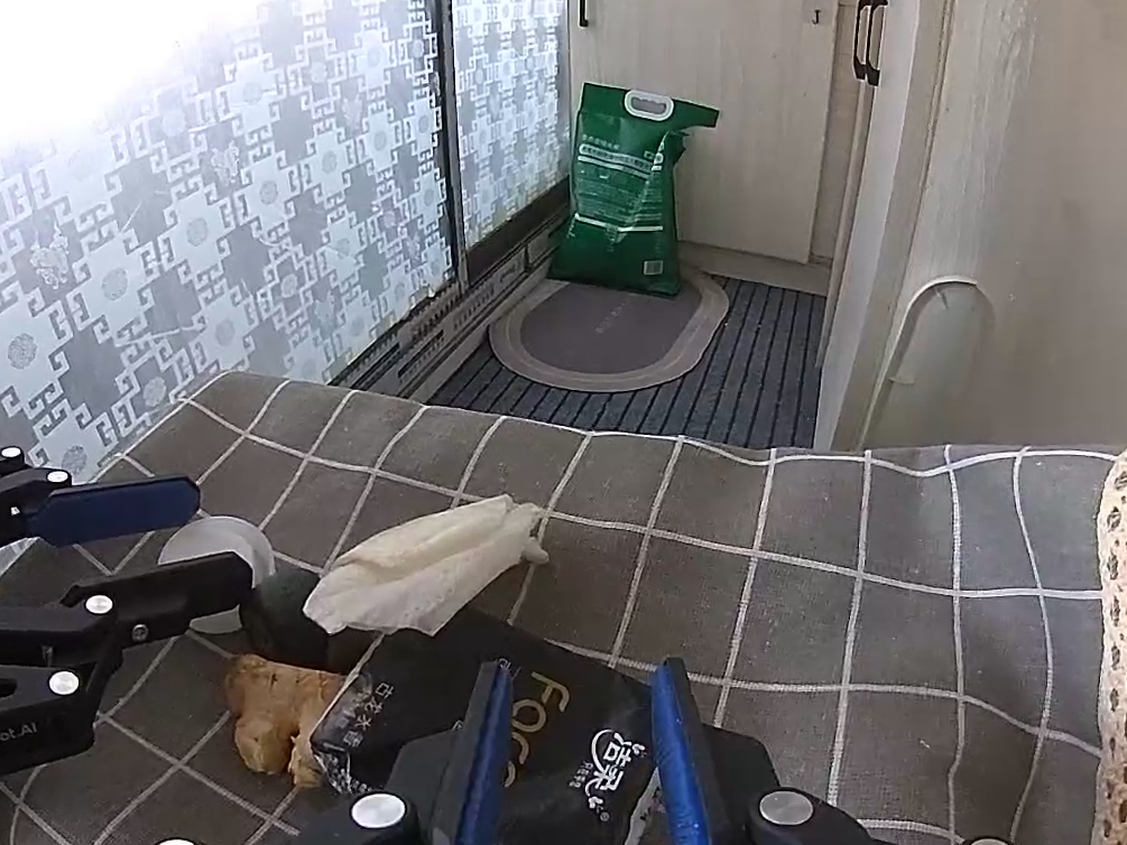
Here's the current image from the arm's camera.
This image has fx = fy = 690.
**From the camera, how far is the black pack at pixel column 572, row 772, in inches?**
5.5

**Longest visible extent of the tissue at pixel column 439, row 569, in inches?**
2.4

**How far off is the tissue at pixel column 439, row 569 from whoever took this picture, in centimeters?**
15.5

